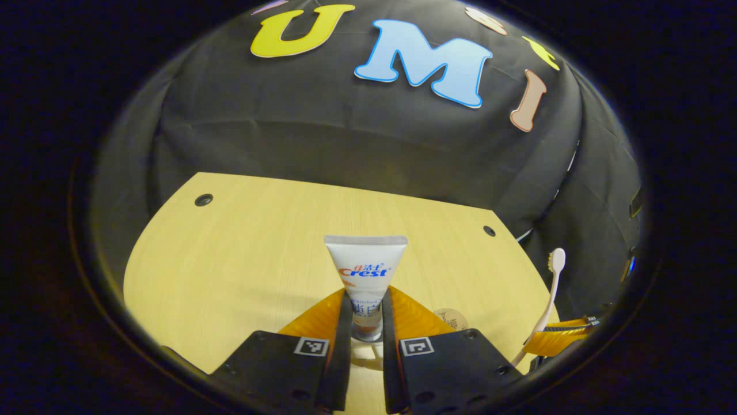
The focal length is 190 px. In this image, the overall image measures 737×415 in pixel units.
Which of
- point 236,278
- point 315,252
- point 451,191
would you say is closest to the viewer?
point 236,278

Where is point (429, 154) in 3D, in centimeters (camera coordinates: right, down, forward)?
(19.5, -21.0, 53.6)

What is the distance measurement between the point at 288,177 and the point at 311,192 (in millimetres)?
160

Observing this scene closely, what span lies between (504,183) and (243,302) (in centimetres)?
86.6

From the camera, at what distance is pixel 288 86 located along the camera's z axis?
37.3cm

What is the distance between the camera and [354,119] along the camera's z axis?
0.465 metres

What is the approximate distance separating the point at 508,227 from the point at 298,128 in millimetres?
985

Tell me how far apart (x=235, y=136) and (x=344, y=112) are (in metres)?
0.390

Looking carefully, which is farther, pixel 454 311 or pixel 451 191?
pixel 451 191

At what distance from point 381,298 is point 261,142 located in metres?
0.622

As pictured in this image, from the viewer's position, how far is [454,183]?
604 mm

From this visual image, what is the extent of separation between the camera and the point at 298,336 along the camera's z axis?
65 mm

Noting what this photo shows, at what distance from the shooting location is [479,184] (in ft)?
1.972

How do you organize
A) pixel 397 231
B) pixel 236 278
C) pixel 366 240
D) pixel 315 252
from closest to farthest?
1. pixel 366 240
2. pixel 236 278
3. pixel 315 252
4. pixel 397 231

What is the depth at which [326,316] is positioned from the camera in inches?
3.73

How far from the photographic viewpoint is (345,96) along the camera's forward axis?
415mm

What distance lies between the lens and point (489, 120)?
1.455 feet

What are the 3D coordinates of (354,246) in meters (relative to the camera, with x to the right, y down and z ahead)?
(-0.006, 0.019, 0.086)

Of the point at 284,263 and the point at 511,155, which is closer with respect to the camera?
the point at 284,263

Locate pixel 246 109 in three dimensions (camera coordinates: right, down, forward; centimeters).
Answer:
(-39.1, -37.4, 40.0)

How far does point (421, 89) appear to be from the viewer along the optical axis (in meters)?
0.397

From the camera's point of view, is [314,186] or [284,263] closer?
[284,263]

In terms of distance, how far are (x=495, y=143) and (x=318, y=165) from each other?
2.035 feet
